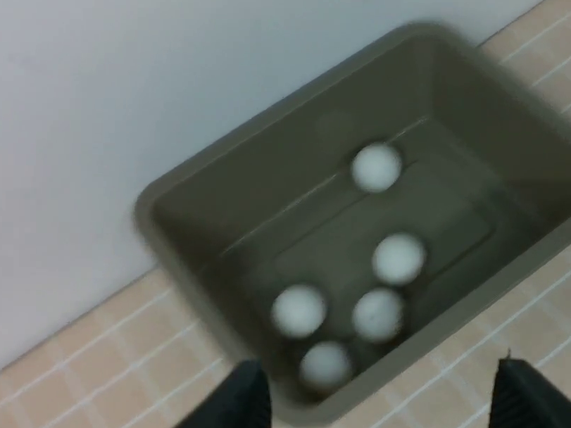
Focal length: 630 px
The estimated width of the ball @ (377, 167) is 1.7 inches.
